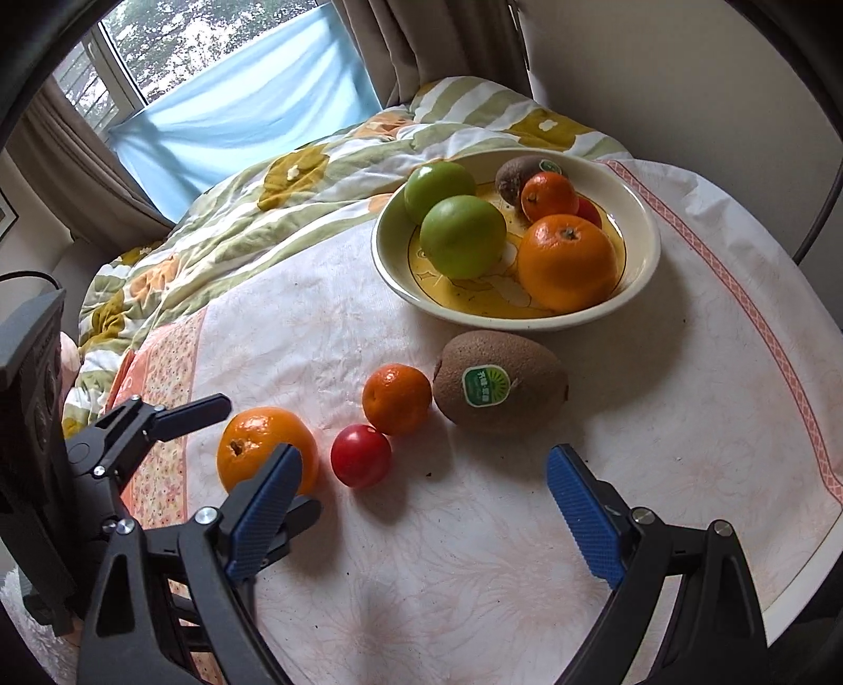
Which object is physically narrower, the red tomato at pixel (361, 452) or the kiwi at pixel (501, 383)?
red tomato
To get to the red tomato at pixel (361, 452) in this view, which way must the kiwi slide, left or right?
left
the move from the kiwi at pixel (501, 383) to the orange at pixel (396, 393) in camera left/right, up/down, forward/back? Give it in inches.
left 1.8, then down 0.2, then forward 0.7
Is the orange at pixel (396, 393) wider than 0.7 inches across? Yes or no?
Yes.
